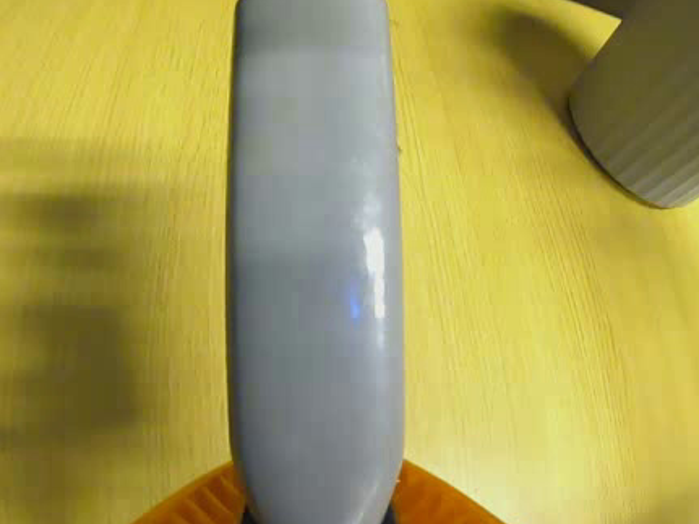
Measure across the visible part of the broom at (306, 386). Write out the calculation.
Physical span ~ 3.8 cm
Opposite edges: (231, 388), (403, 384)
Apparent span = sqrt((403 - 231)**2 + (388 - 384)**2) = 172 px
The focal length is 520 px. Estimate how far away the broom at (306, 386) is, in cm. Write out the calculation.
Depth = focal length * physical span / apparent span = 520 * 3.8 / 172 = 11.5 cm
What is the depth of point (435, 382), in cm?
29.3
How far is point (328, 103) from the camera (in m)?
0.12
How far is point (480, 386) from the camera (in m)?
0.30
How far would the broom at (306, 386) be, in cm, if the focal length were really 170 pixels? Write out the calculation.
Depth = focal length * physical span / apparent span = 170 * 3.8 / 172 = 3.8 cm
